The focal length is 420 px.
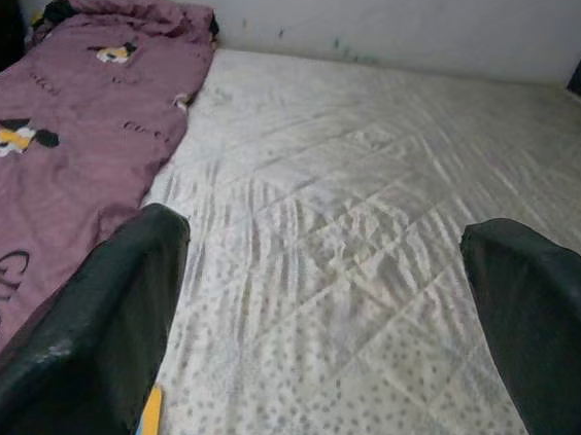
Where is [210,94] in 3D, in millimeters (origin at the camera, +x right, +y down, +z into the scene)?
(-198, -307, 1040)

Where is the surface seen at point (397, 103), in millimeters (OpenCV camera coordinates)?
(297, -318, 1162)

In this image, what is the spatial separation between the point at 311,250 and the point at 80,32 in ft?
3.184

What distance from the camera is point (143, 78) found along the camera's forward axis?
39.24 inches

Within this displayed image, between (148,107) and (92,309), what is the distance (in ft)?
2.942

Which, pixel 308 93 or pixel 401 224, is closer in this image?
pixel 401 224

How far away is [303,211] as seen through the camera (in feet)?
2.344

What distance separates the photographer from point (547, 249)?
0.077 m

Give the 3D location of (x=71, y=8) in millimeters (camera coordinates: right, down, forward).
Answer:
(-623, -596, 1186)

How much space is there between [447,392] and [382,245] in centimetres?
24.8

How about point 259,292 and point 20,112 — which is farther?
point 20,112

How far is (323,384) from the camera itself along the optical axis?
1.551ft

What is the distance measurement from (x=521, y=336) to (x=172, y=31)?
4.319 feet

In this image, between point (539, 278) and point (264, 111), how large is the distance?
38.19 inches

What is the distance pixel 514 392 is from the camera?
0.272 ft

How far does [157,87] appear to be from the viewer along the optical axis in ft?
3.155

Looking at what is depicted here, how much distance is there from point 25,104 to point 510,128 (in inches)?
45.97

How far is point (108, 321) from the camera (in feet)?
0.201

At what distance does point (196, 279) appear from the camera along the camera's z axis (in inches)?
22.36

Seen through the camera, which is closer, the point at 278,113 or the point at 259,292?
the point at 259,292

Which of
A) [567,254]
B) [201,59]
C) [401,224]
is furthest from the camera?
[201,59]

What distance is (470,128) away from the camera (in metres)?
1.096

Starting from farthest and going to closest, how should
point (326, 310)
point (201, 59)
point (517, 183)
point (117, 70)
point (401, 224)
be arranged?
point (201, 59), point (117, 70), point (517, 183), point (401, 224), point (326, 310)
